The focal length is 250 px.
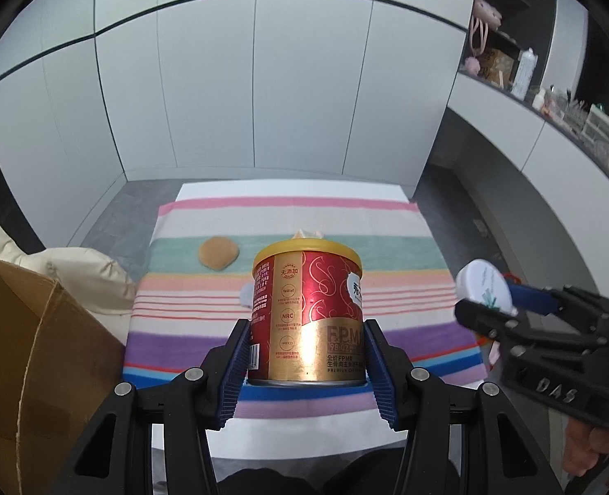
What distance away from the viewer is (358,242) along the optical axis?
1.505 feet

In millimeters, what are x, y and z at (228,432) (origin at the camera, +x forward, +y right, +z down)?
(233, -92, 221)

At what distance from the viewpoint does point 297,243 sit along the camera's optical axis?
108mm

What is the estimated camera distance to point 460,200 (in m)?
1.446

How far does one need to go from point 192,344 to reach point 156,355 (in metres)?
0.057

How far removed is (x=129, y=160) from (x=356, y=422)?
1.677m

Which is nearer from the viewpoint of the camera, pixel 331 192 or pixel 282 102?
pixel 331 192

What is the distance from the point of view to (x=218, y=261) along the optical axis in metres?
0.393

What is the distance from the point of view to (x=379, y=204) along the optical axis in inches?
21.43

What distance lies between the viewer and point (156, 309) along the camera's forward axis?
33.1 centimetres

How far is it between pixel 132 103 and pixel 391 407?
153.7 cm

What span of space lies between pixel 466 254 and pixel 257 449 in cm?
127.9

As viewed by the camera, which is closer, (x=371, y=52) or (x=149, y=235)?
(x=371, y=52)

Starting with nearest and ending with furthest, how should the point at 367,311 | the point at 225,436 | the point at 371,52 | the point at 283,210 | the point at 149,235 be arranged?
1. the point at 225,436
2. the point at 367,311
3. the point at 283,210
4. the point at 371,52
5. the point at 149,235

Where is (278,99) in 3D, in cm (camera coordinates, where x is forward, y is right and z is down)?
(100.6, -12.0, -67.8)

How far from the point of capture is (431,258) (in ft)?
1.478

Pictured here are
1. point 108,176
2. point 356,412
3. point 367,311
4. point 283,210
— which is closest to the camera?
point 356,412

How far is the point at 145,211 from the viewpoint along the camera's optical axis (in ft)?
3.736

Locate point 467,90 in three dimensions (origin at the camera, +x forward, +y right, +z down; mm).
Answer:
(740, 680, -676)

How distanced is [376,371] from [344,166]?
128.2 centimetres

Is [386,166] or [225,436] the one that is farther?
[386,166]

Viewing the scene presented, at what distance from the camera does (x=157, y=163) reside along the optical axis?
4.102 feet

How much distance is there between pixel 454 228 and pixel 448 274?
100.3cm
